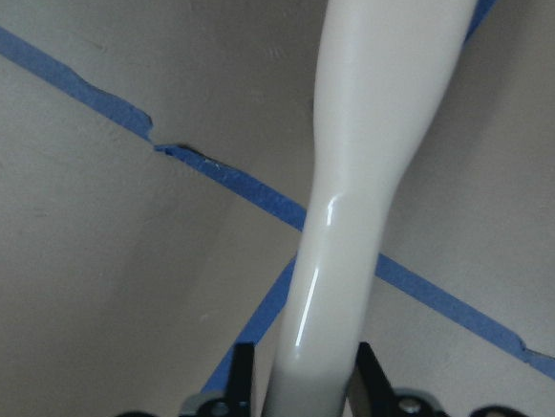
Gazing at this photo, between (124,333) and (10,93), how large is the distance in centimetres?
11.8

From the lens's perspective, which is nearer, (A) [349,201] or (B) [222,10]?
(A) [349,201]

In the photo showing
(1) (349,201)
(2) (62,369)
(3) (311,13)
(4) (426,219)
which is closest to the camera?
(1) (349,201)

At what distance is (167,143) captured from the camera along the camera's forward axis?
182 millimetres

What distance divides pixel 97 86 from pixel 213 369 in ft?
0.458

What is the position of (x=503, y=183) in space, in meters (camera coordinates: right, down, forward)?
(0.092, -0.010, 0.180)

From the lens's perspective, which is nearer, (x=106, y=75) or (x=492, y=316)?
(x=106, y=75)

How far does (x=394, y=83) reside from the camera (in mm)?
122

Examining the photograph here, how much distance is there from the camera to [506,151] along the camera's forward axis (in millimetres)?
176

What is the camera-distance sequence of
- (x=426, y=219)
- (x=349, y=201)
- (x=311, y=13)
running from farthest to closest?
(x=426, y=219), (x=311, y=13), (x=349, y=201)

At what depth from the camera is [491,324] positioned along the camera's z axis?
0.200 meters

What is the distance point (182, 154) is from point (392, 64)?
0.095 m

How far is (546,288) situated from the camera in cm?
19.3

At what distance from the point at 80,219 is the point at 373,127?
0.137 metres

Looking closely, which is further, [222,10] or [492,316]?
[492,316]

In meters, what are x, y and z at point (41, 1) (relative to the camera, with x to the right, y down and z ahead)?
(-0.091, -0.080, 0.168)

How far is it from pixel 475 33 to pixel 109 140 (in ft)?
0.489

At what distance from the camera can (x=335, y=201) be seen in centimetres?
12.6

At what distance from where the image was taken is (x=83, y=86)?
0.580ft

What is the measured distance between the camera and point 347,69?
12.2 centimetres

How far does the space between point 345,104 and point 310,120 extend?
0.054 m

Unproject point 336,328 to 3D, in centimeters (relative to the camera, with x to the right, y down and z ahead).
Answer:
(1.7, 3.5, 12.9)

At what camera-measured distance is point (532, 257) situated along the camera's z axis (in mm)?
189
